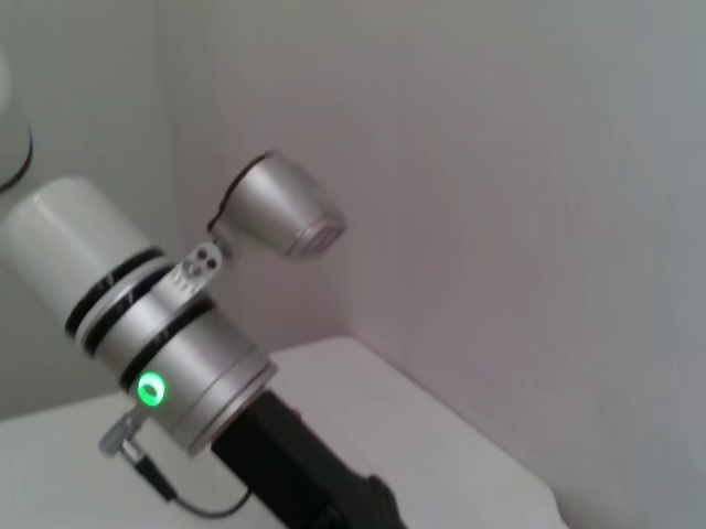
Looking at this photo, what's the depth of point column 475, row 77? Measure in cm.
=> 59.0
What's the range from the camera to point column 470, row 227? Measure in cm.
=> 64.1
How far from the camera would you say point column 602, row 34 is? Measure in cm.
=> 47.6
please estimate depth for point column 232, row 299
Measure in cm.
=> 125.9
